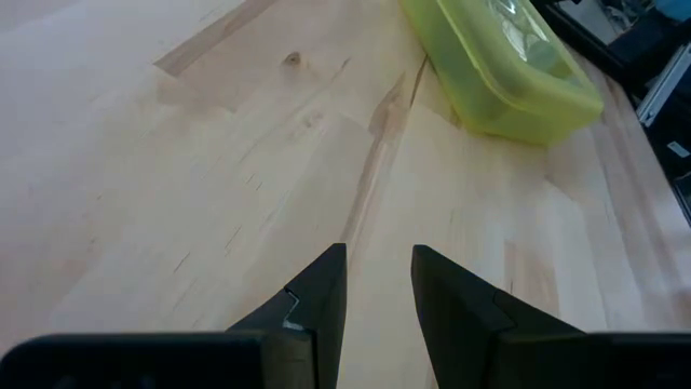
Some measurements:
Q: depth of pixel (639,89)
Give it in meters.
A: Roughly 0.586 meters.
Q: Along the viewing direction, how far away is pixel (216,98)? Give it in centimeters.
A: Approximately 17.4 centimeters.
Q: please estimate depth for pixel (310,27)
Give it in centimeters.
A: I'd say 24.4 centimeters.
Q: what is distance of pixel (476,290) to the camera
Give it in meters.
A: It's about 0.074 meters away.
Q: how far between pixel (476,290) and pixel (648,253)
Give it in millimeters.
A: Looks like 338 millimeters.
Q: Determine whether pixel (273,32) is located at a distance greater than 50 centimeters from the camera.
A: No.
